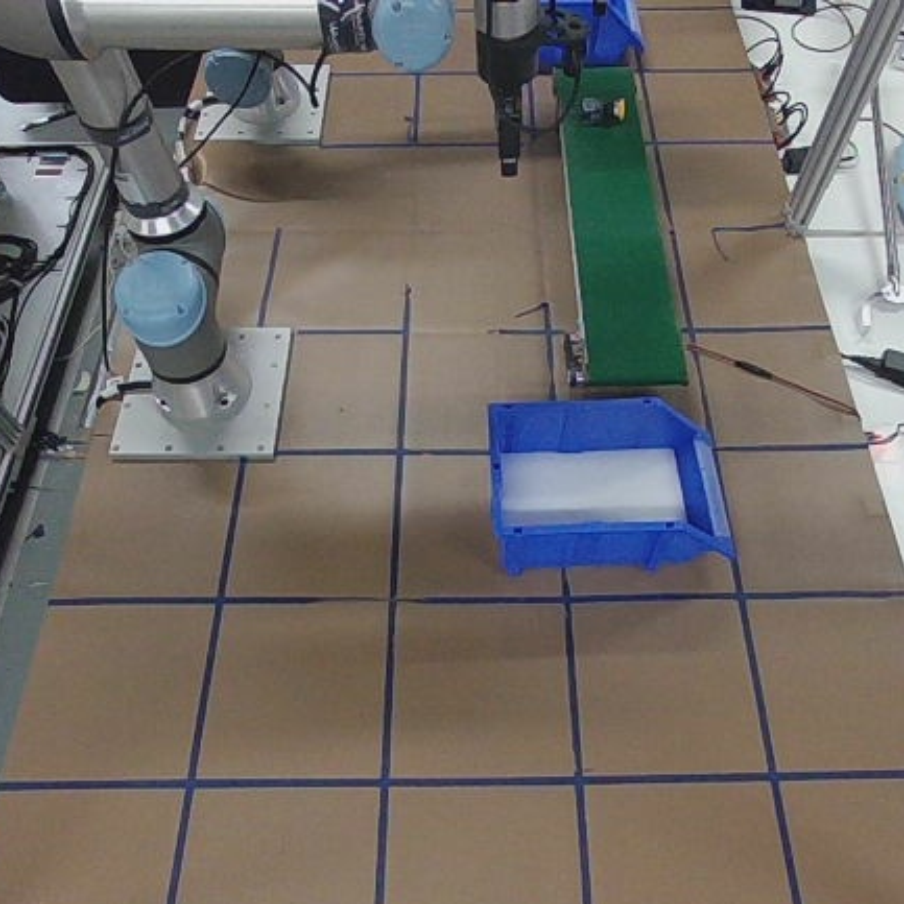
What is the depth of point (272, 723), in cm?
98.2
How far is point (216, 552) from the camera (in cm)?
110.2
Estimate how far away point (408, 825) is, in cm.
92.3
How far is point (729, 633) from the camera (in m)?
1.034
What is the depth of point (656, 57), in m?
1.689
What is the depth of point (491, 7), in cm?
84.0
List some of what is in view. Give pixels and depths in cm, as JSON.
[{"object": "aluminium frame post", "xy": [871, 49], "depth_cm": 110.8}, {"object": "reacher grabber tool", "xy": [892, 291], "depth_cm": 142.4}, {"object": "red black wire pair", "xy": [748, 368], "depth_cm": 125.6}]
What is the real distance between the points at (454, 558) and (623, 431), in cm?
30.2
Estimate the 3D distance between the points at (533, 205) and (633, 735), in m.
0.975
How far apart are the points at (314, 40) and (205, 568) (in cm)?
68.4
